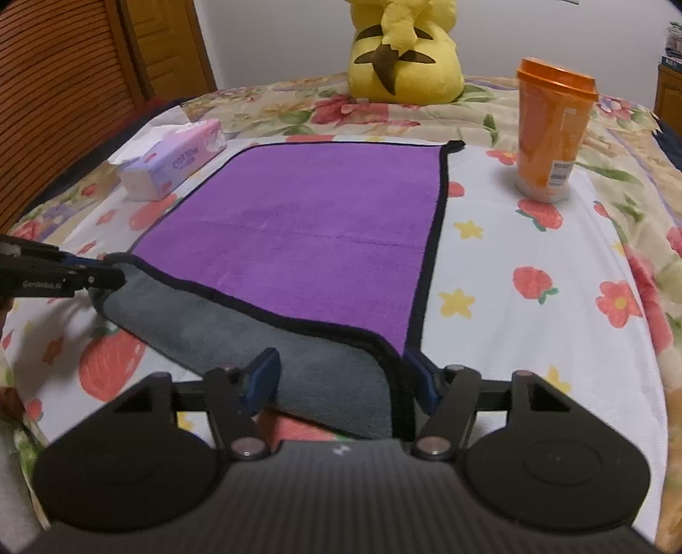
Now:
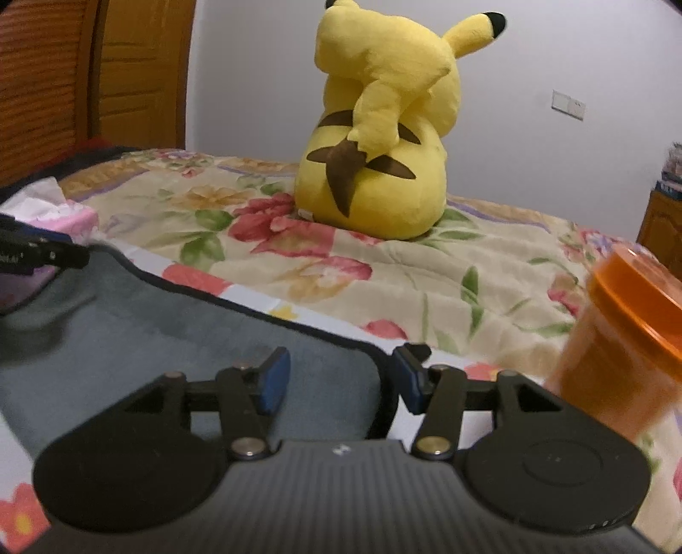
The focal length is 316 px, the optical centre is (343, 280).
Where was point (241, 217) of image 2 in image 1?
[317, 110]
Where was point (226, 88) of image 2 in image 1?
[243, 34]
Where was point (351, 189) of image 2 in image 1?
[393, 76]
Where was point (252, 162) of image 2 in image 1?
[299, 81]
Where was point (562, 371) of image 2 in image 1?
[521, 115]
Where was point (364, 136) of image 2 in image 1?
[393, 39]
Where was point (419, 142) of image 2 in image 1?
[431, 38]
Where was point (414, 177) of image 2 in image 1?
[434, 61]
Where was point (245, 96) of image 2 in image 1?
[263, 35]
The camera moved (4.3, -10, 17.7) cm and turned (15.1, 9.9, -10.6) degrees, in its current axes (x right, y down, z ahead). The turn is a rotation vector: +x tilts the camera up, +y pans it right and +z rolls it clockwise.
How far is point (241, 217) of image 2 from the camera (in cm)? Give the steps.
Match in image 1: (317, 110)
Lens distortion: too large to triangulate
Depth ≈ 44.6 cm
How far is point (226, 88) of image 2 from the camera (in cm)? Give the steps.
Match in image 1: (243, 34)
Lens distortion: too large to triangulate
Depth ≈ 139.6 cm
